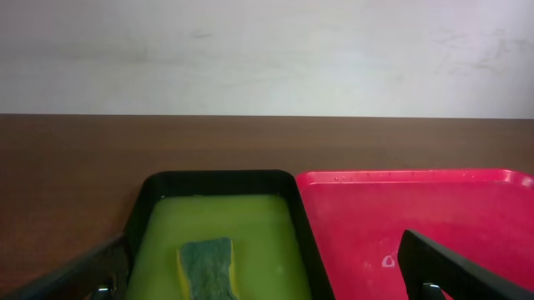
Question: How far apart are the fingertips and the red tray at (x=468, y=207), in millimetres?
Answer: The fingertips are 414 millimetres from the red tray at (x=468, y=207).

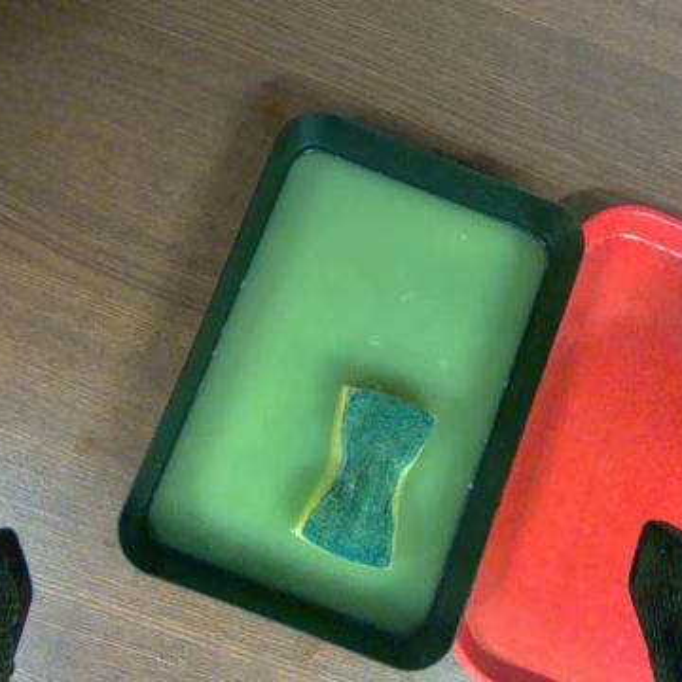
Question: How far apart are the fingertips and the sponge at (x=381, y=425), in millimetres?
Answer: The fingertips are 262 millimetres from the sponge at (x=381, y=425).

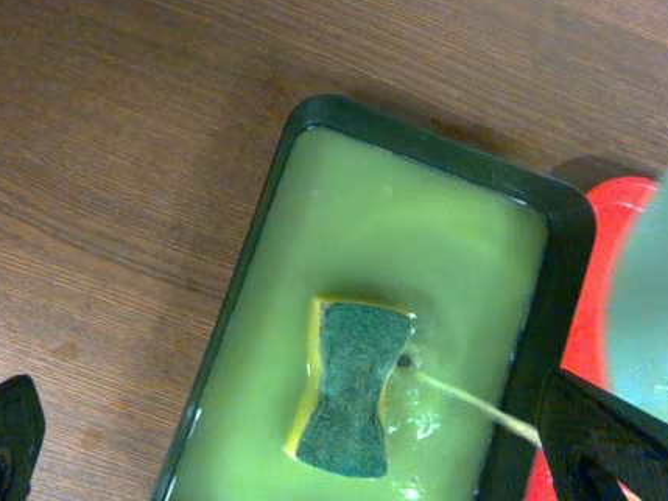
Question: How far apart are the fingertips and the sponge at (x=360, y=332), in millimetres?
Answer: The fingertips are 190 millimetres from the sponge at (x=360, y=332).

